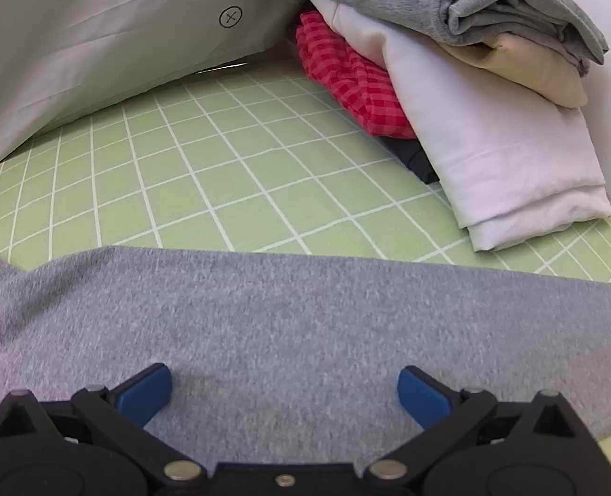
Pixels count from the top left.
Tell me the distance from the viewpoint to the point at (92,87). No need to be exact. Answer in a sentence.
The point at (92,87) has a depth from the camera of 0.28 m.
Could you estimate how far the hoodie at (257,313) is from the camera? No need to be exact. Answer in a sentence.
The z-distance from the camera to the hoodie at (257,313) is 0.16 m.
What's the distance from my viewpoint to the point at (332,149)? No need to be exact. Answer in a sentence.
The distance between the camera and the point at (332,149) comes out to 0.27 m.
